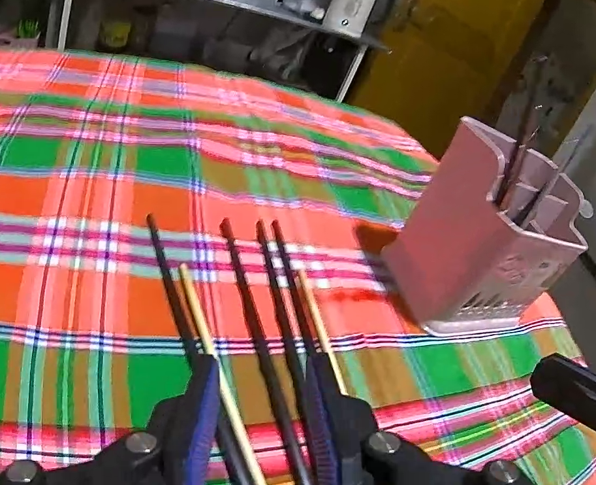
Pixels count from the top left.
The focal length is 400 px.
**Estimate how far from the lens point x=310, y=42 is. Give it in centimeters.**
157.7 cm

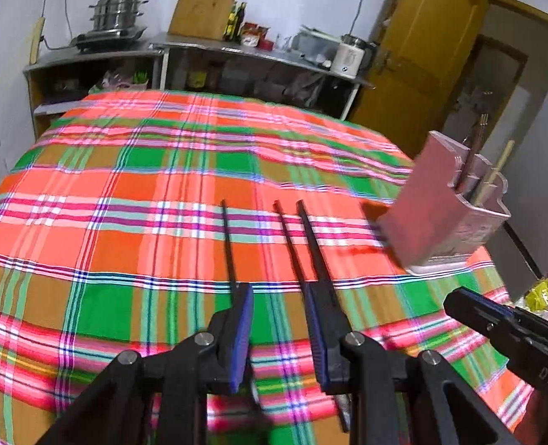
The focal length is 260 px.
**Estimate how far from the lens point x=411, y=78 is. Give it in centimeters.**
131.7 cm

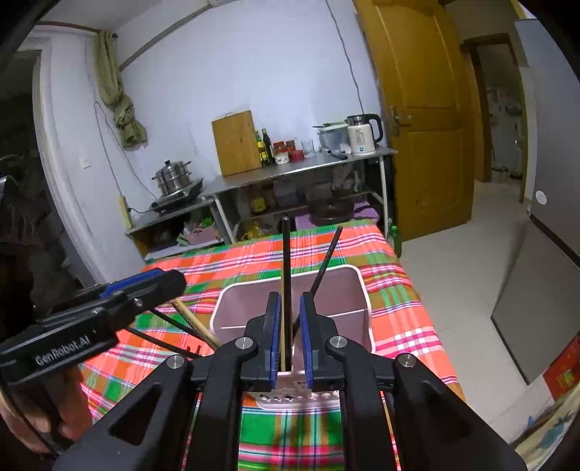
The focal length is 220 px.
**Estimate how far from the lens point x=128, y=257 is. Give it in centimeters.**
126.5 cm

